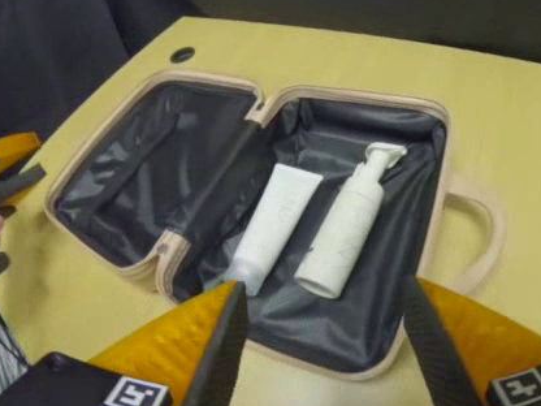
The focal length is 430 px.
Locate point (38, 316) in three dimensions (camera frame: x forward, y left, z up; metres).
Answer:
(0.482, 0.305, -0.181)

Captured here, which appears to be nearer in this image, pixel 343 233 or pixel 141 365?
pixel 141 365

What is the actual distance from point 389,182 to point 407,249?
0.305 feet

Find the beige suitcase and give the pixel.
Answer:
(131, 169)

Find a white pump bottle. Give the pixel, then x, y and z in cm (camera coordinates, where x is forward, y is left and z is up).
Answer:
(349, 221), at (41.6, -7.7, -2.2)

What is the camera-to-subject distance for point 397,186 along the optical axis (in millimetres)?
453

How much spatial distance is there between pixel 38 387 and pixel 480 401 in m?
0.100

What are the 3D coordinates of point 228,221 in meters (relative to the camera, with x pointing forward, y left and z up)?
(0.468, 0.046, -0.024)

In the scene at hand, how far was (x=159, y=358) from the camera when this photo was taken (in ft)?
0.351

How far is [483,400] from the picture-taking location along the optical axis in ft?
0.259

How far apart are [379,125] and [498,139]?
6.87 inches

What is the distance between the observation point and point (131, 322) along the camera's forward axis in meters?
0.458

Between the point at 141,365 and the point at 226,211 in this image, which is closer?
the point at 141,365

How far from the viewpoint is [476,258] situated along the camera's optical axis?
421 mm

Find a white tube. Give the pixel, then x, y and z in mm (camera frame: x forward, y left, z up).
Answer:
(276,225), at (446, -6, -27)

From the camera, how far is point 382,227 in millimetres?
437

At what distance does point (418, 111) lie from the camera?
0.438 meters

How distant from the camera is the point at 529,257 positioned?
40.2 cm
